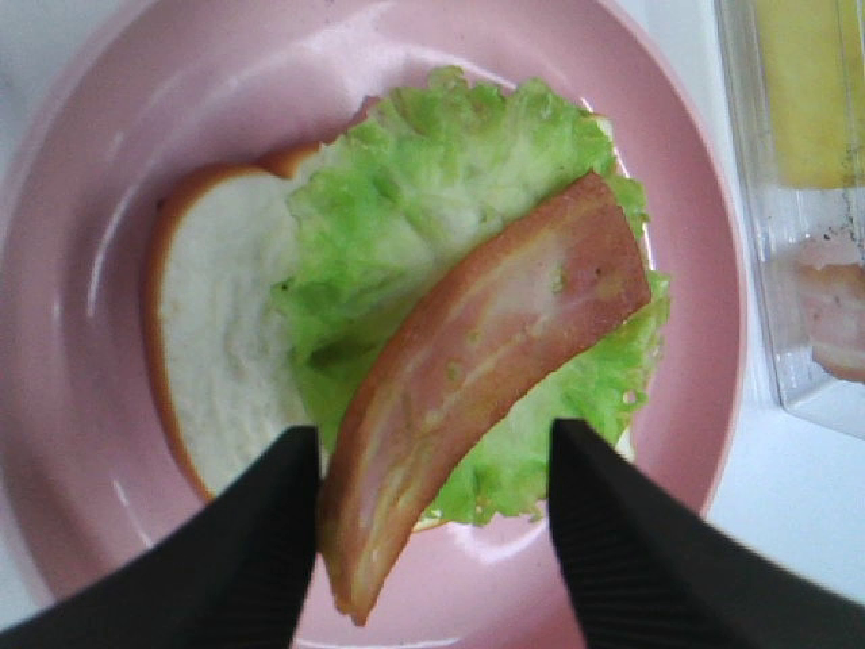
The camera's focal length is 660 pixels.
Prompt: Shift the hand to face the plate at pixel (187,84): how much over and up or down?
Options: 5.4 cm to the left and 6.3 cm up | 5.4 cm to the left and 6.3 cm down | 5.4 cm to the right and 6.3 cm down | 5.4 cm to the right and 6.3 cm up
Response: 5.4 cm to the left and 6.3 cm up

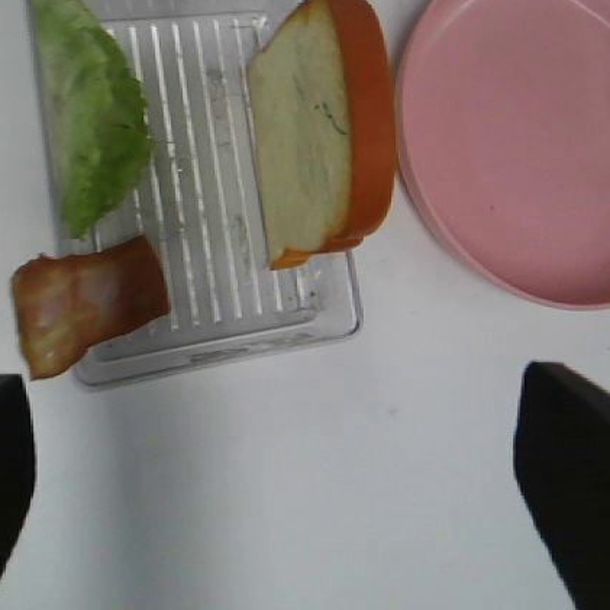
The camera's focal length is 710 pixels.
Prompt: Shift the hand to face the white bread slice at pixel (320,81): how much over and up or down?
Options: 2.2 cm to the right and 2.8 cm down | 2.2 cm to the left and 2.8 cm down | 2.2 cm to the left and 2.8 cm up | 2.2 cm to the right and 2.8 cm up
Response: 2.2 cm to the right and 2.8 cm up

